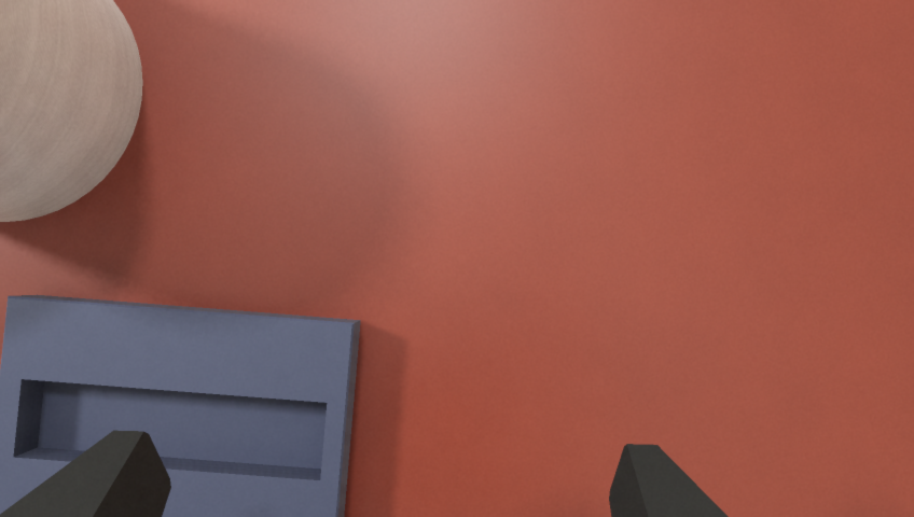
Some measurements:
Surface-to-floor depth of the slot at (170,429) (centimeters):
0.9 cm
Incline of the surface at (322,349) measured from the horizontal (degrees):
0 degrees
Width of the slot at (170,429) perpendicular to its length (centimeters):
1.9 cm
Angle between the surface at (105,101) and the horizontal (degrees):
88 degrees
